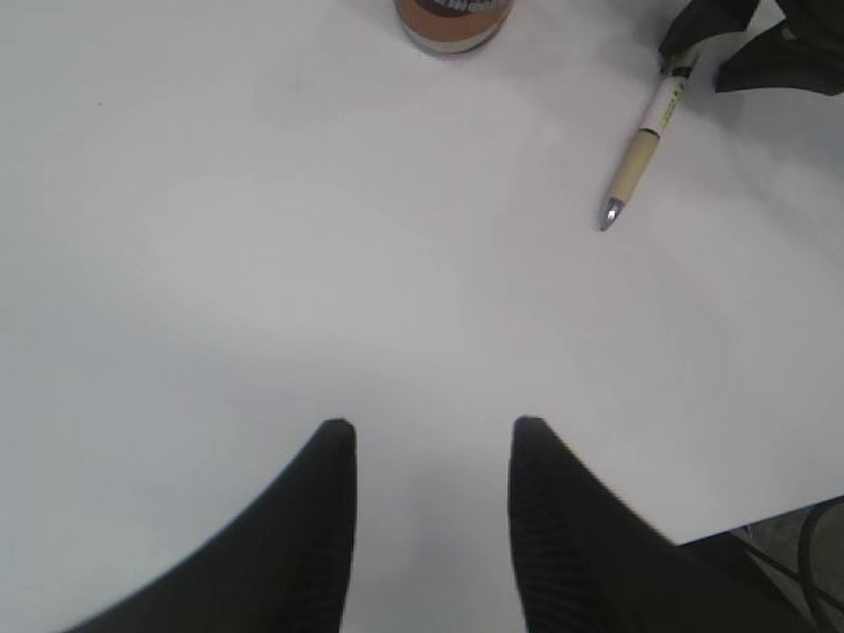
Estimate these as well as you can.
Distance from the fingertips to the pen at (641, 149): 25.5 cm.
